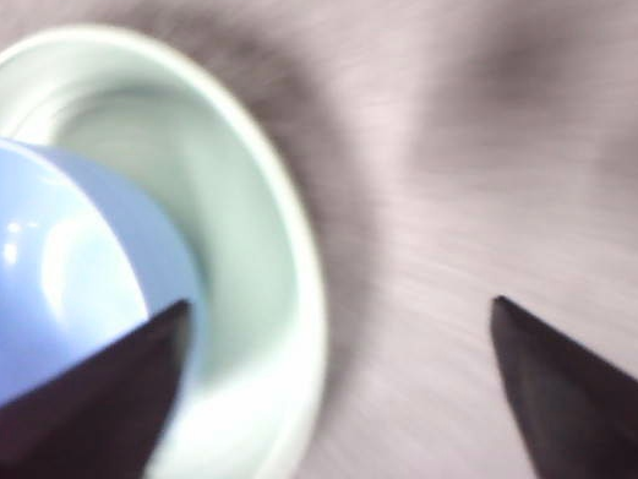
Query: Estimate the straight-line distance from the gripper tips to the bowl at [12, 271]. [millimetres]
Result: Approximately 183 mm.
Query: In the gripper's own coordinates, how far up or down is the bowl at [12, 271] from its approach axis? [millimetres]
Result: 49 mm down.
